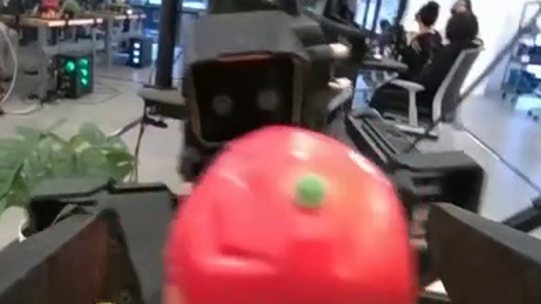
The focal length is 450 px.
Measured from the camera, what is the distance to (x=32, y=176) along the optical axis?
0.45m

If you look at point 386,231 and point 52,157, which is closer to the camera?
point 386,231

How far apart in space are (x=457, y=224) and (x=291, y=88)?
0.10m

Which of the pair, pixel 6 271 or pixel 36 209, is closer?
pixel 6 271

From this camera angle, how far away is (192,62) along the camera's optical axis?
0.16 m

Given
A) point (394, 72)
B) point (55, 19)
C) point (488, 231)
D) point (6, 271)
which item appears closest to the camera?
point (6, 271)

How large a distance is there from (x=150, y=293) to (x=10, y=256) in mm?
68

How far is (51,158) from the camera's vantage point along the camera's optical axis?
0.46 meters

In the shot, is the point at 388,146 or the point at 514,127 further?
the point at 514,127

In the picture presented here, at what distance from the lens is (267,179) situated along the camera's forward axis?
81mm

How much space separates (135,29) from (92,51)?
665 mm

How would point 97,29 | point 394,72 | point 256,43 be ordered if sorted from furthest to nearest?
point 97,29, point 394,72, point 256,43

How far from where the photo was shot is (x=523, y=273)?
8.1 cm

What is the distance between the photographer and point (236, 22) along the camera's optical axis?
179mm

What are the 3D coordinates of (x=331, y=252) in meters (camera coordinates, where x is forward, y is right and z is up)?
(0.077, 0.010, -0.017)

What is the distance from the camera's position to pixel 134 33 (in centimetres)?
530.2

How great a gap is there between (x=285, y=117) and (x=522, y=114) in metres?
6.09

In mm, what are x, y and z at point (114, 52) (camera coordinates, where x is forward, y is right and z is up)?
(5334, -1934, 1231)

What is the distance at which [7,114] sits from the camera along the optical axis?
12.708ft

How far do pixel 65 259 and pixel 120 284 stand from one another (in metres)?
0.09

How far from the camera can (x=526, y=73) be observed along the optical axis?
5.57 meters

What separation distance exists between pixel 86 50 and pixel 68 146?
482.5cm

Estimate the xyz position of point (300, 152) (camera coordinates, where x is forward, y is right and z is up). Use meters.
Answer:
(0.085, 0.005, 0.000)
